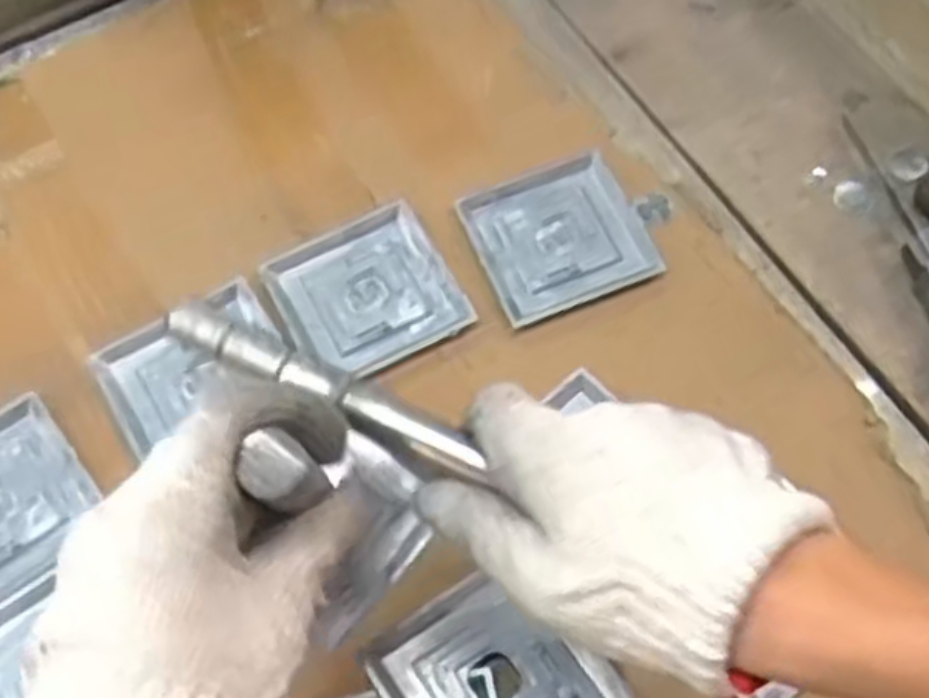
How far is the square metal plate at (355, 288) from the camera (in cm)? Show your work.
Edges: (288, 335), (443, 259)
True size ~ 9.4 cm
Size in the image = sqrt((443 - 288)**2 + (335 - 259)**2) = 173 px
Focal length ~ 1050 px
Distance = focal length * true size / size in the image = 1050 * 9.4 / 173 = 57.1 cm
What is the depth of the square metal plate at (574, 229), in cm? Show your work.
Edges: (481, 265), (641, 202)
True size ~ 9.6 cm
Size in the image = sqrt((641 - 481)**2 + (265 - 202)**2) = 172 px
Distance = focal length * true size / size in the image = 1050 * 9.6 / 172 = 58.6 cm
